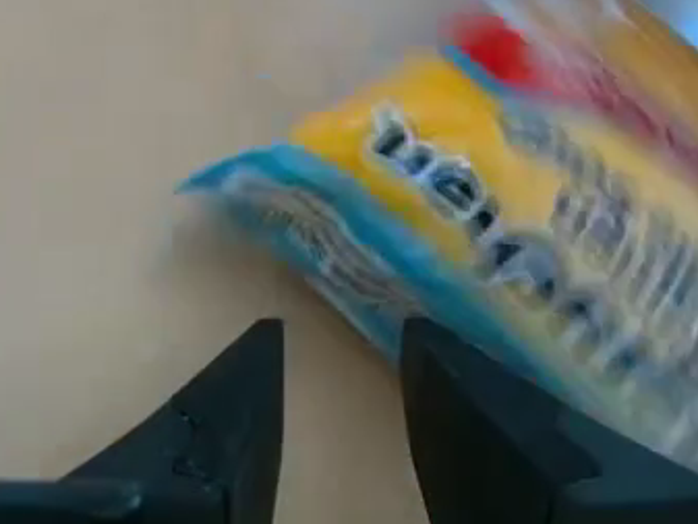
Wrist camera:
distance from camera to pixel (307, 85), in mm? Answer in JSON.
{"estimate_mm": 159}
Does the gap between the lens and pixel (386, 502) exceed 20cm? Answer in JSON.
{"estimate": false}
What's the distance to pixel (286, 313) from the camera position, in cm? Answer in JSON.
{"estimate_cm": 13.1}
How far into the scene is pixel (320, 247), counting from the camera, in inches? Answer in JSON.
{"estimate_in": 4.6}
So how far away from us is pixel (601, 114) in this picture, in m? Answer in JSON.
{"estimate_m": 0.126}
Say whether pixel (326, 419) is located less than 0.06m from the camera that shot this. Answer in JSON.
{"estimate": false}
